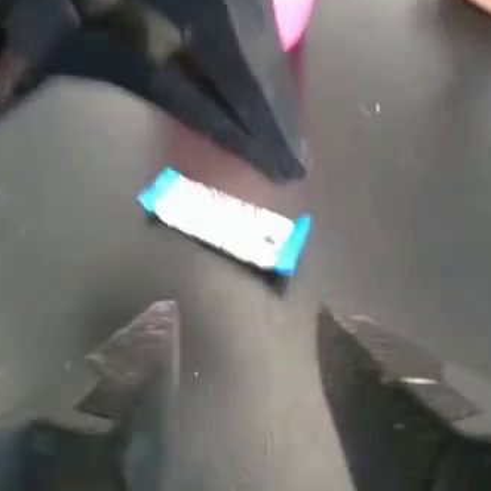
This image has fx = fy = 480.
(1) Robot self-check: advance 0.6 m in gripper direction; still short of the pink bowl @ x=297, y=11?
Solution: no
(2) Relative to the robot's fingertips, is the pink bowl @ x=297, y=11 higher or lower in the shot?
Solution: higher
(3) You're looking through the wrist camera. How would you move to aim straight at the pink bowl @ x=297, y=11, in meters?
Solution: right by 0.056, then up by 0.090
